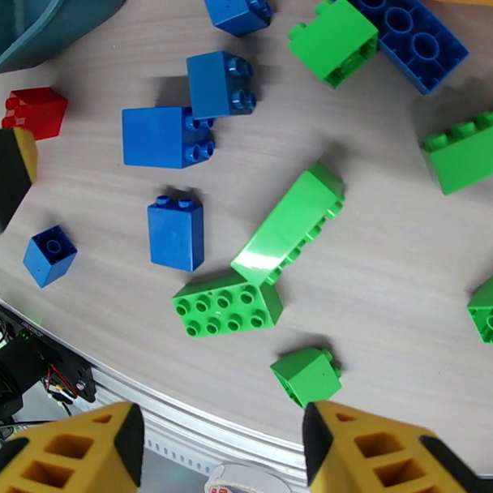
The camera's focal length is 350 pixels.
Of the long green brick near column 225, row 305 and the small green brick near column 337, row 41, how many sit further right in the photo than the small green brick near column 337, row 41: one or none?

none

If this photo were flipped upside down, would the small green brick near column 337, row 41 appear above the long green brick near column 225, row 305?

no

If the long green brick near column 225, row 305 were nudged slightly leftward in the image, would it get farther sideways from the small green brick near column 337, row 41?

yes

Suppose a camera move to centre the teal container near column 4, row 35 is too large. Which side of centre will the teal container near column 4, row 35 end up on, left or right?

right

